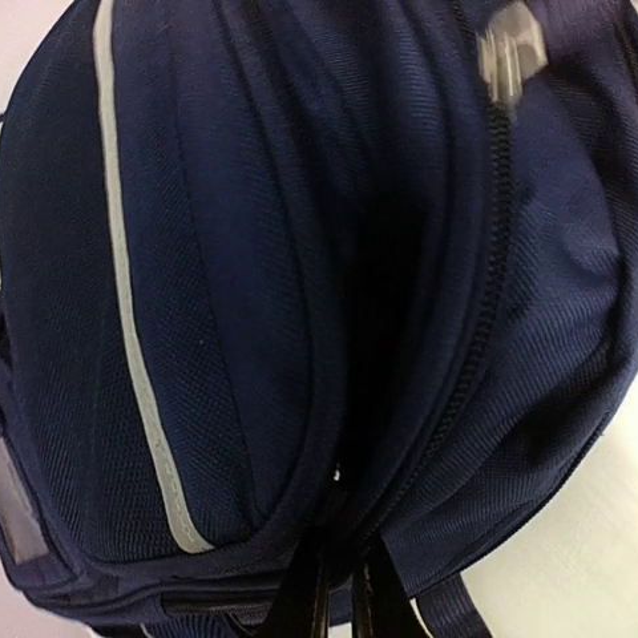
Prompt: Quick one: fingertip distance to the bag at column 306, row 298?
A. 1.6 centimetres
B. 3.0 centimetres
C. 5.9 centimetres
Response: C

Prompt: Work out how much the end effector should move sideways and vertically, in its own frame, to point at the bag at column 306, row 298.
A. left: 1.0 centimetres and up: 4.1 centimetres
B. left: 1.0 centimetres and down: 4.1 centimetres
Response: A

